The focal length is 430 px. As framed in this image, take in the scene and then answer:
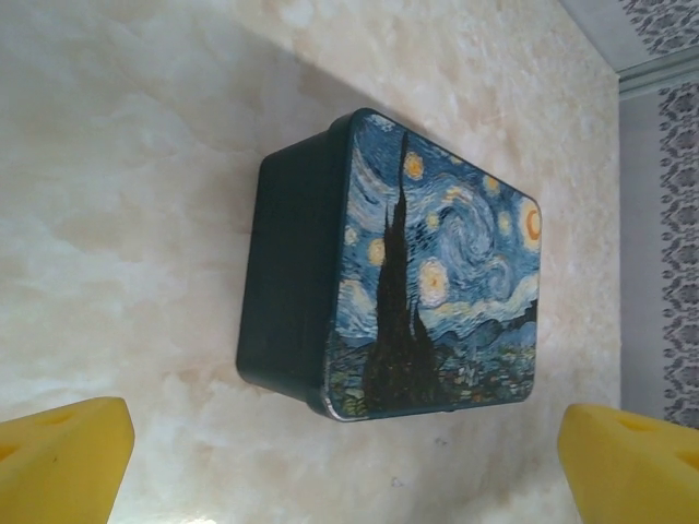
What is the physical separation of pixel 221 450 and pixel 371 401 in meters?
0.09

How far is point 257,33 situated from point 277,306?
15.1cm

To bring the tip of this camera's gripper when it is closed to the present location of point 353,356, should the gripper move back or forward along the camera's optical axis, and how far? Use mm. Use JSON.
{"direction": "forward", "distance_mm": 75}

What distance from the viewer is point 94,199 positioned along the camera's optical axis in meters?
0.18

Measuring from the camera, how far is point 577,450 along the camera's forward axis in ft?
0.29

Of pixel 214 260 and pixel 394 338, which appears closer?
pixel 394 338

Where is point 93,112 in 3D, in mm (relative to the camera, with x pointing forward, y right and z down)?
(177, -104, -64)

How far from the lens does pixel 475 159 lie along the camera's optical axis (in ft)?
1.23

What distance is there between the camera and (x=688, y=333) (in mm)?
625

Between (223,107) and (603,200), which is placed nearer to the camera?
(223,107)

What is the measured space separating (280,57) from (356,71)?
6.1 centimetres

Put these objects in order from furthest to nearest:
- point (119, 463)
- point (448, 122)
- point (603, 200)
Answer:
point (603, 200), point (448, 122), point (119, 463)

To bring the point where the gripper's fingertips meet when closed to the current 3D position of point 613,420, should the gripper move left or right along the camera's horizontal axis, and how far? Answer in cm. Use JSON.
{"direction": "right", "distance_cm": 5.0}

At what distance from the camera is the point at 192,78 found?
207 millimetres

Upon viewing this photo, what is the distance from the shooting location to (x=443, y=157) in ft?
0.70

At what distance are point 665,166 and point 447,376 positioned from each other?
687mm

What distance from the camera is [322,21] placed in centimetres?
26.3

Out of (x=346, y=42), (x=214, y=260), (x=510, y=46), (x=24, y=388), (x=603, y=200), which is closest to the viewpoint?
(x=24, y=388)

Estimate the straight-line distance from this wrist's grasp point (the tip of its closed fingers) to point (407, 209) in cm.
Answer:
11.9

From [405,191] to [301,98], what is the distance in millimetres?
101

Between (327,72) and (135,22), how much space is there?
0.11m

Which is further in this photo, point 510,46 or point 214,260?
point 510,46

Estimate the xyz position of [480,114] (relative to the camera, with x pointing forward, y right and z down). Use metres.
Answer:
(0.383, 0.123, -0.136)

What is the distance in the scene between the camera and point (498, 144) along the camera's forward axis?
402mm

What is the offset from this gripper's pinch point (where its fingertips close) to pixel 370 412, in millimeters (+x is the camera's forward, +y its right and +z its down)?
(80, 11, 25)

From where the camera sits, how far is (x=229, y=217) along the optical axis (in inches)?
8.55

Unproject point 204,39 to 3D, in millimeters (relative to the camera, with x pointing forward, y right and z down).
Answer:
(211, -68, -112)
